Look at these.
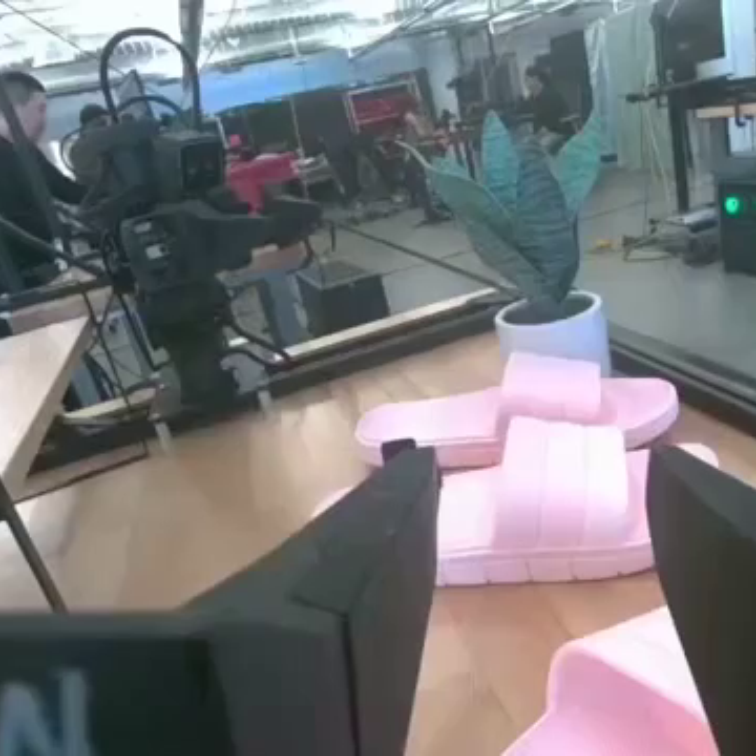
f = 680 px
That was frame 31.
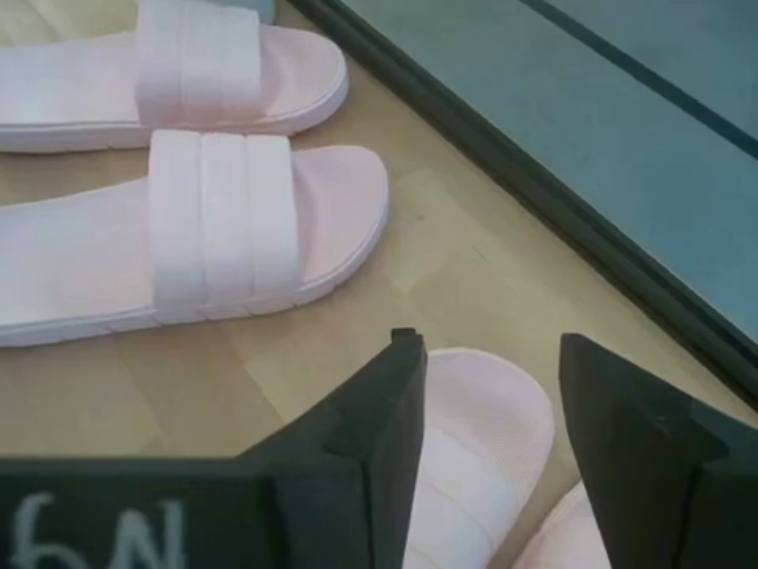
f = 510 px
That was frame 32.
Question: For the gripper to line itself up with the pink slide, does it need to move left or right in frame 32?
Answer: left

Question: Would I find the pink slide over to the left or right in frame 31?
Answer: right

